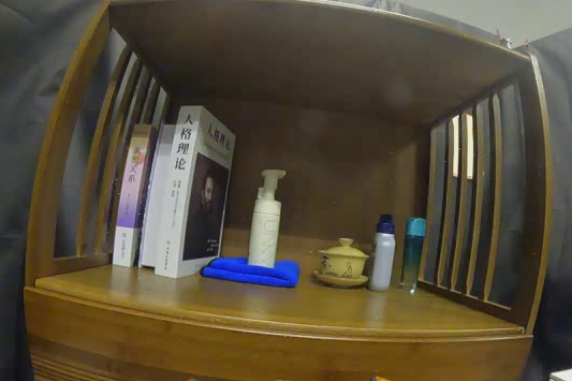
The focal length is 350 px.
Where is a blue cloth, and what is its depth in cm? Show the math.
Location: (230, 268)
Opposite edges: (203, 269), (298, 274)
Size in pixels = √((298 − 203)² + (274 − 269)²) = 95 px
True size ≈ 13.2 cm
Distance from the camera = focal length × true size ÷ size in pixels = 350 × 13.2 ÷ 95 = 48.6 cm
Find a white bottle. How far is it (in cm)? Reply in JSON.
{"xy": [268, 207], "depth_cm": 53.0}
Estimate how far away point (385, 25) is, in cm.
32.3
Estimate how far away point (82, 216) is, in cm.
37.6
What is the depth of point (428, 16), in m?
1.024
